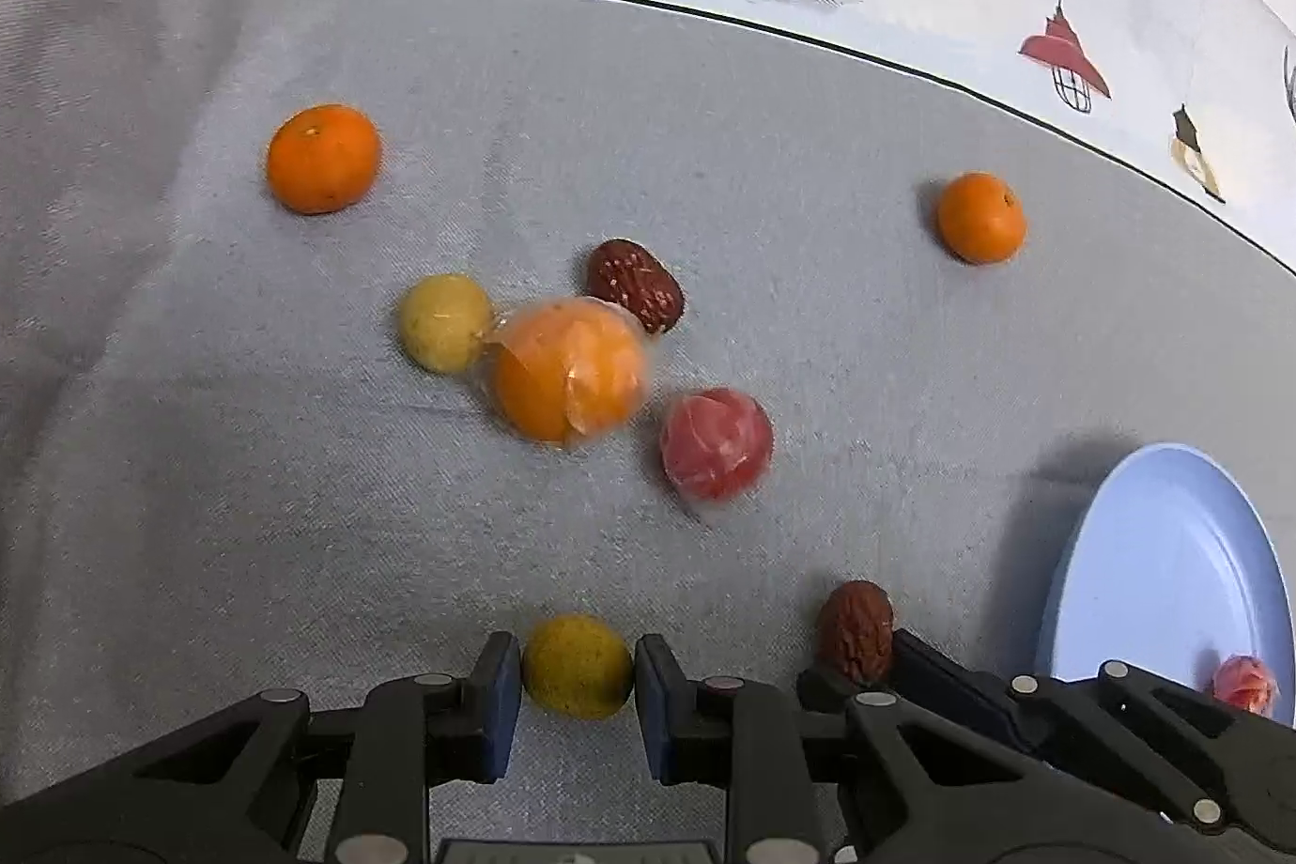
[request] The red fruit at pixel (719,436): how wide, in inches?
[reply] About 1.2in.
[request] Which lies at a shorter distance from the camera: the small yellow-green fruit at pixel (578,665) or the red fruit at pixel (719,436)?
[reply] The small yellow-green fruit, I think.
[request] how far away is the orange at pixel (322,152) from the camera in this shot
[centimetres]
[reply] Roughly 18.7cm from the viewpoint.
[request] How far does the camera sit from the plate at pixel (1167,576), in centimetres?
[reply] The depth is 21.2cm.
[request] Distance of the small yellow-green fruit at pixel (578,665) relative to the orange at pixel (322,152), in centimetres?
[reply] Best guess: 16.6cm.
